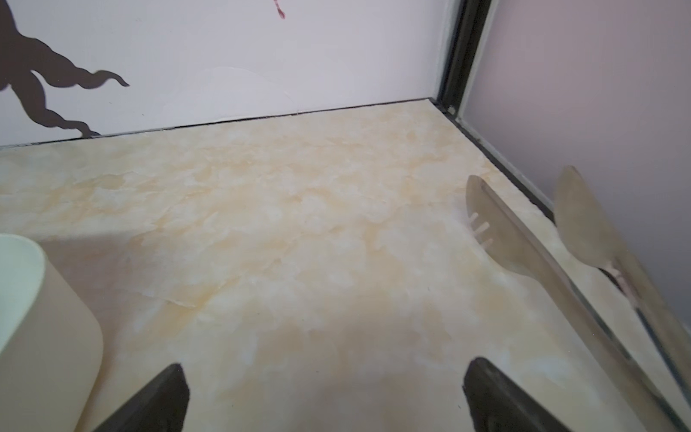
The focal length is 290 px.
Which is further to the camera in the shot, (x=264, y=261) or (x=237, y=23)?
(x=237, y=23)

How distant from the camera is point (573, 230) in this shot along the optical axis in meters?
0.244

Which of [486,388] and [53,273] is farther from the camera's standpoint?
[53,273]

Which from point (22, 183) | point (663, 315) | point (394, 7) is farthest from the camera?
point (394, 7)

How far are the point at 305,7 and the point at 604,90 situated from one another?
0.346m

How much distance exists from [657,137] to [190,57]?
50.7 centimetres

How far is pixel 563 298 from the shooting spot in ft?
0.634

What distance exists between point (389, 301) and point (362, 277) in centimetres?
2.7

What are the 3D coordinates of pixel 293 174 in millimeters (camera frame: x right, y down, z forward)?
(-60, -44, 320)

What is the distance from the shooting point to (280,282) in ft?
0.738

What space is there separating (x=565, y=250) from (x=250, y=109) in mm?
418

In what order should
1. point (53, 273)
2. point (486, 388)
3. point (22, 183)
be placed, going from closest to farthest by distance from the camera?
1. point (486, 388)
2. point (53, 273)
3. point (22, 183)

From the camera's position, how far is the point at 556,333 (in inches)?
8.17

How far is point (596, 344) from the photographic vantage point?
0.177 meters

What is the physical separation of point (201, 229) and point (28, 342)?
0.465ft

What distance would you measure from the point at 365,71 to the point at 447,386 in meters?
0.407

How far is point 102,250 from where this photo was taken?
0.240m

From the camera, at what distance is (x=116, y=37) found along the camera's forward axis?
0.347 m

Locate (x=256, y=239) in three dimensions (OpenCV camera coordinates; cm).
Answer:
(-8.0, 1.9, 25.4)

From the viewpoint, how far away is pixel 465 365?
0.190m

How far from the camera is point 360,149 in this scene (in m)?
0.360

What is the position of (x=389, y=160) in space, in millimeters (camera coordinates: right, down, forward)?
(50, -62, 346)
